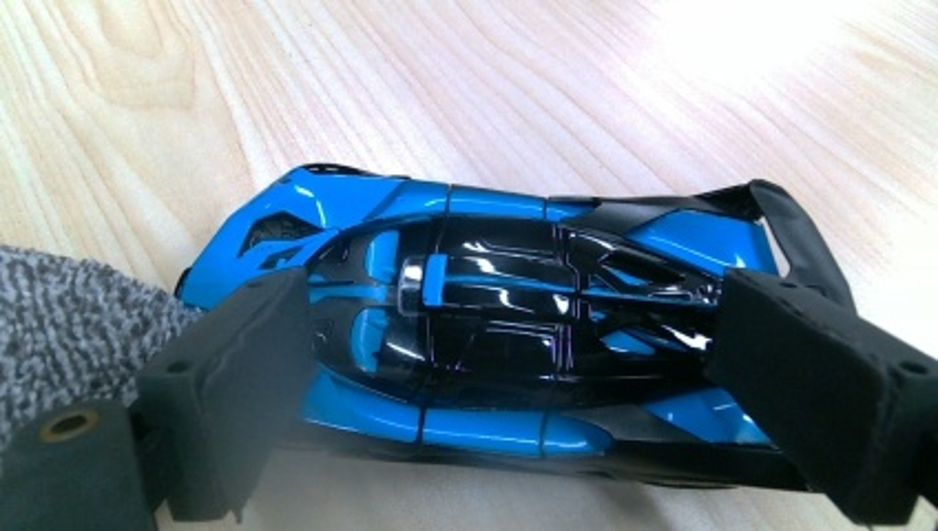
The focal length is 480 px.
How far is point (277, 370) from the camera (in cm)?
7.5
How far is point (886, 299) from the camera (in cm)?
14.0
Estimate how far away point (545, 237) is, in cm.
10.6
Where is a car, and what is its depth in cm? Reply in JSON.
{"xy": [512, 308], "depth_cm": 9.4}
